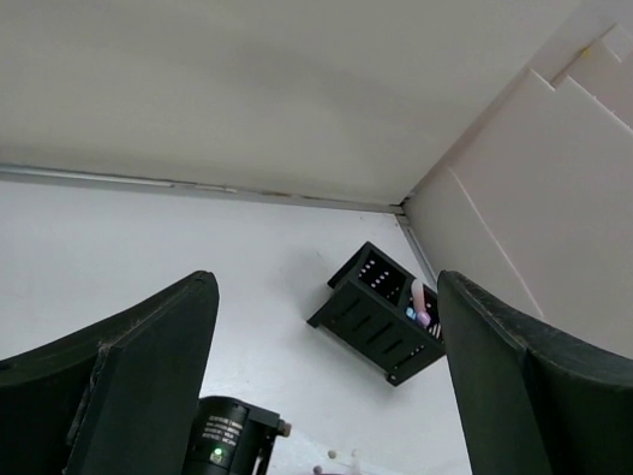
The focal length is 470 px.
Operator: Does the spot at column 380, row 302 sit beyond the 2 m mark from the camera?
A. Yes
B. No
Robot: B
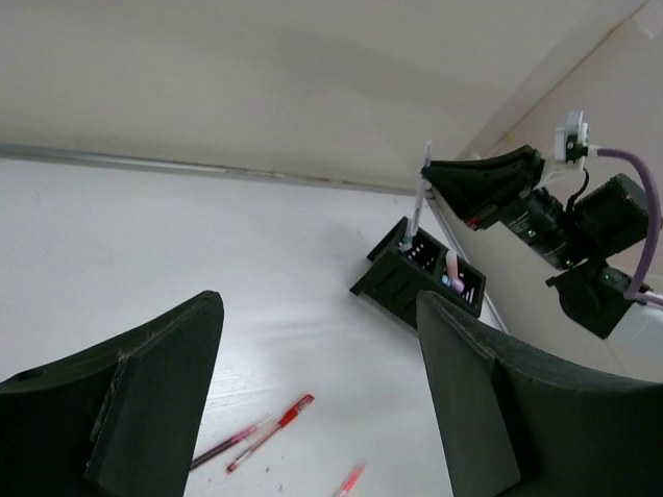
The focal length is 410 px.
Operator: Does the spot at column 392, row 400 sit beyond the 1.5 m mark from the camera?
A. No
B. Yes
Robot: A
